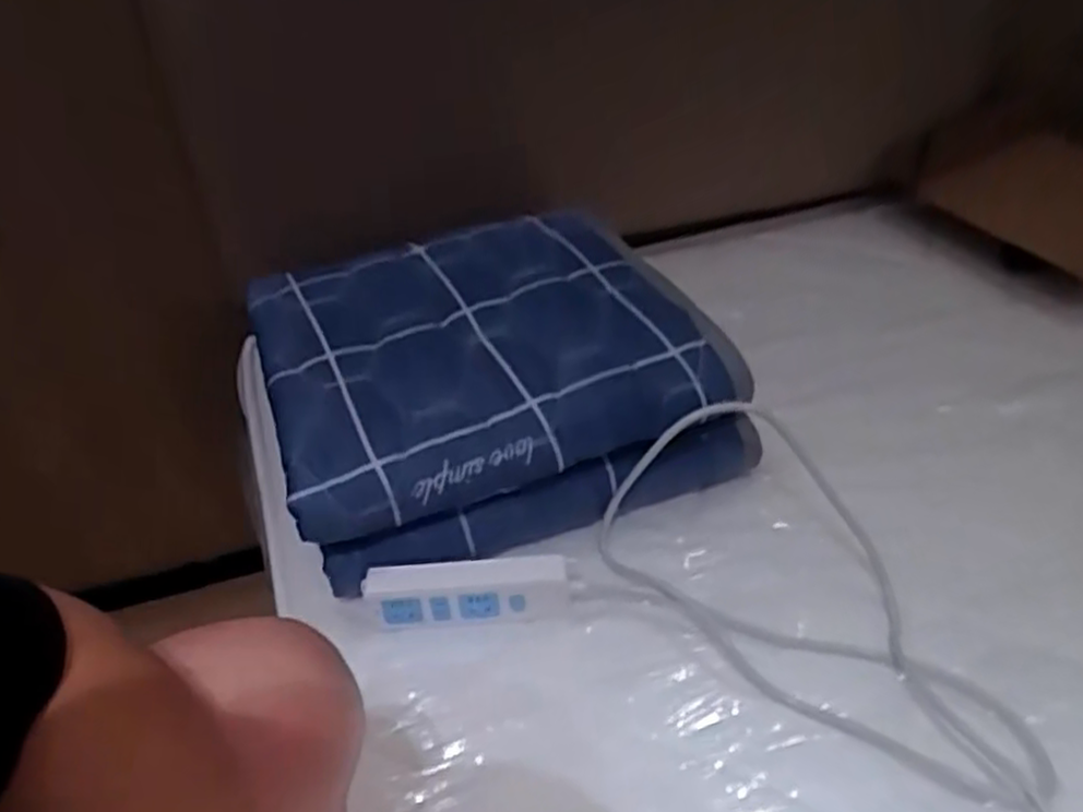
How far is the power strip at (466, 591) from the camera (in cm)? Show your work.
Opposite edges: (364, 599), (569, 585)
Actual span ≈ 17.9 cm
Span in pixels = √((569 - 364)² + (599 - 585)²) = 205 px
Focal length ≈ 820 px
Depth = focal length · actual span / span in pixels = 820 · 17.9 / 205 = 71.6 cm
